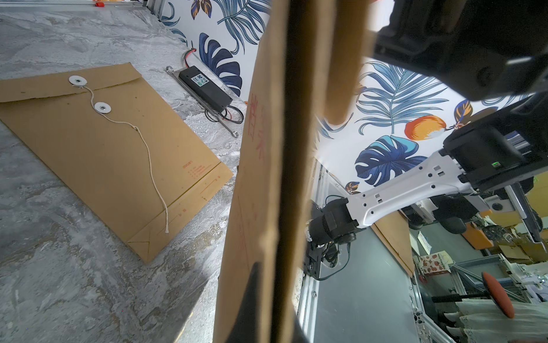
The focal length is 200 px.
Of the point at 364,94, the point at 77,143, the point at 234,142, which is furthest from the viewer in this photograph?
the point at 364,94

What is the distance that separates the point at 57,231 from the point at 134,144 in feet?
0.541

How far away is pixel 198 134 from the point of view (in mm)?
470

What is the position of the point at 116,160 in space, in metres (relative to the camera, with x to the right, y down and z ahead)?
(-0.269, -0.017, 0.327)

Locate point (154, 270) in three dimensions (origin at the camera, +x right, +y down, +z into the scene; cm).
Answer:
(-17.9, 13.9, 29.5)

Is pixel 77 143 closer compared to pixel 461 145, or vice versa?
pixel 77 143

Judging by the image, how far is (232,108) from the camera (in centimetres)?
59.9

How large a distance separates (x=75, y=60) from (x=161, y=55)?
0.199m

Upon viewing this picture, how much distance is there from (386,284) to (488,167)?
489 millimetres

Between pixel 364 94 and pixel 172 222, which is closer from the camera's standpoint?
pixel 172 222

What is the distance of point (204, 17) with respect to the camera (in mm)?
610

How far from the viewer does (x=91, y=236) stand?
0.267 metres

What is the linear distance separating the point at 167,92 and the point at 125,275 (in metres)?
0.376

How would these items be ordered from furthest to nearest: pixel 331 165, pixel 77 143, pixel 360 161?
pixel 331 165 → pixel 360 161 → pixel 77 143

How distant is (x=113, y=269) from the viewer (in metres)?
0.266

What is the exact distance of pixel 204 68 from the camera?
600 mm

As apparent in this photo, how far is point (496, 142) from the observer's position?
31.7cm

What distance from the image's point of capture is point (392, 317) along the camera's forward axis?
0.603 m

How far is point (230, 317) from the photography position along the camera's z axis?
115mm

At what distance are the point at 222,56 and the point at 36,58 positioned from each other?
458mm

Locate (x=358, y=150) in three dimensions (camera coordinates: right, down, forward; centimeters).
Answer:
(29.6, -7.0, 69.3)

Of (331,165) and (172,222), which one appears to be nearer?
(172,222)

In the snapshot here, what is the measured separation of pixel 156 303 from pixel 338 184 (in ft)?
2.200
